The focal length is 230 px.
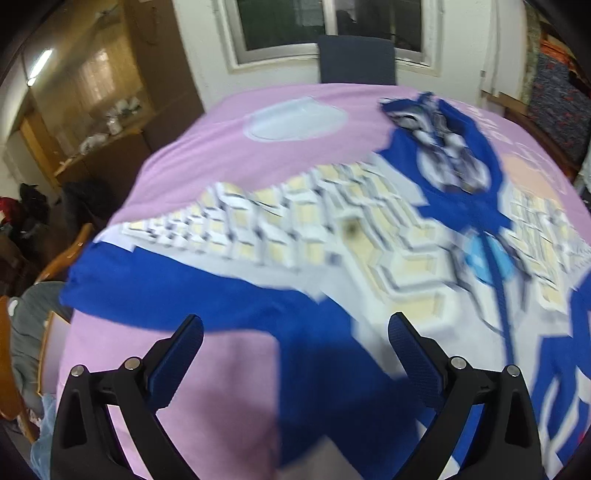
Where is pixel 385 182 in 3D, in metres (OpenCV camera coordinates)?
(0.083, -0.063, 0.194)

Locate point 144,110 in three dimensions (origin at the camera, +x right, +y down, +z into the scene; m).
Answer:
(-0.740, -0.685, 0.767)

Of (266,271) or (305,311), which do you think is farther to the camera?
(266,271)

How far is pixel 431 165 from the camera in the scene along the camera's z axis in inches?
7.92

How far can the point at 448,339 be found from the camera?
4.65 inches

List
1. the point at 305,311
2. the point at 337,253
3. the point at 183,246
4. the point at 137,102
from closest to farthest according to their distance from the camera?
the point at 305,311, the point at 337,253, the point at 183,246, the point at 137,102

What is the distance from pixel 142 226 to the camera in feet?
0.693

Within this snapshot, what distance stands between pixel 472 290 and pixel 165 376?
194mm

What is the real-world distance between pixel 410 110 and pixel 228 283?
0.316 m

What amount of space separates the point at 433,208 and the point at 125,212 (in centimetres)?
35.7

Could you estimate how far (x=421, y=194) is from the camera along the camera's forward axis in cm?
18.6

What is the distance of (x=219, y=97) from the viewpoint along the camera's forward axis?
105.6cm

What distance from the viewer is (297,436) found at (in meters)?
0.100

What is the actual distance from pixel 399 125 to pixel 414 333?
0.973ft

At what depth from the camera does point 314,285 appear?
0.484 ft

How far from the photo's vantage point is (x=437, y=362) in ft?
0.214
